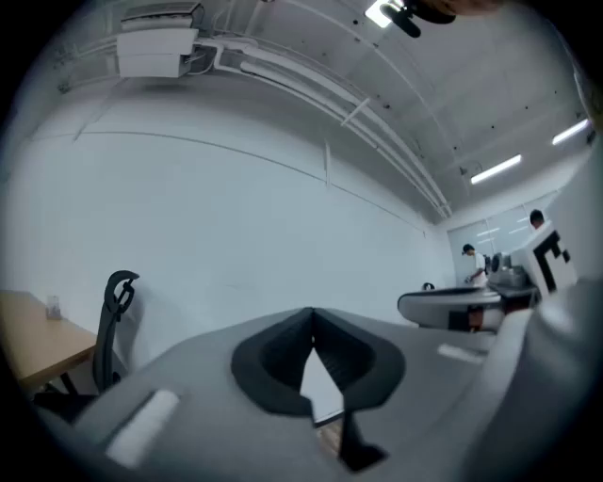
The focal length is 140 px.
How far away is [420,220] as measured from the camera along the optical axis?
269.3 cm

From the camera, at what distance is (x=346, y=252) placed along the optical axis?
126.6 cm

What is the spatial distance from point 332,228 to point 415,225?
2231 mm

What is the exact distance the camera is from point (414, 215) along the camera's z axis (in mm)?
2524

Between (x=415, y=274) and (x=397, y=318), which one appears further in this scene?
(x=415, y=274)

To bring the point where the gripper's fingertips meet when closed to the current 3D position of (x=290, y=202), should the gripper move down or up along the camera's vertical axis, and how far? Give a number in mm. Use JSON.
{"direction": "up", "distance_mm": 346}

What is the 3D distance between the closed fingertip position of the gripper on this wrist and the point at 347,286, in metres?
1.17

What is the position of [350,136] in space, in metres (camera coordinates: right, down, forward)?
(0.723, -1.709, 2.005)

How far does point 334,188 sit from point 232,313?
138.3 cm

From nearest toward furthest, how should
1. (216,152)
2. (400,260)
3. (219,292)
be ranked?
(219,292) < (216,152) < (400,260)

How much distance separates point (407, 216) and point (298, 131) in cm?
229.9

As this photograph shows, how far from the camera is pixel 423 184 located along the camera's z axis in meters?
2.01

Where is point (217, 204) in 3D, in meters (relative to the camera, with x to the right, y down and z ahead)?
(-0.577, -0.226, 0.817)

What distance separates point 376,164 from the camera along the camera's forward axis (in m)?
2.19

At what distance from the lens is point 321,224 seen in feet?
3.96

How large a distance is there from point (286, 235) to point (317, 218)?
32.9 centimetres

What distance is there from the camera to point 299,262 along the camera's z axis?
100.6 cm

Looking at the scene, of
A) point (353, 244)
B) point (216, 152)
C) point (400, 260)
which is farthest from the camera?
point (400, 260)

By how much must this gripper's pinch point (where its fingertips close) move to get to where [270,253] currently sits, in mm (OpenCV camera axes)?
(-243, 41, 810)

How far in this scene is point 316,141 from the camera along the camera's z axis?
1491 mm

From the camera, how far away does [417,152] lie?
7.061 ft

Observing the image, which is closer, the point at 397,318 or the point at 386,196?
the point at 397,318

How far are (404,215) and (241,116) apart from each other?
2.77m

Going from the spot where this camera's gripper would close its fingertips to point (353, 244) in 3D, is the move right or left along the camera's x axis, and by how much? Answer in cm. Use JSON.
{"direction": "right", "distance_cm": 45.4}

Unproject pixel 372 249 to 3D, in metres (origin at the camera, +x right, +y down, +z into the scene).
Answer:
(0.732, 0.105, 1.487)

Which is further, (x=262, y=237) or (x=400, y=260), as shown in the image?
(x=400, y=260)

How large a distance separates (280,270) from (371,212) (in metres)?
1.36
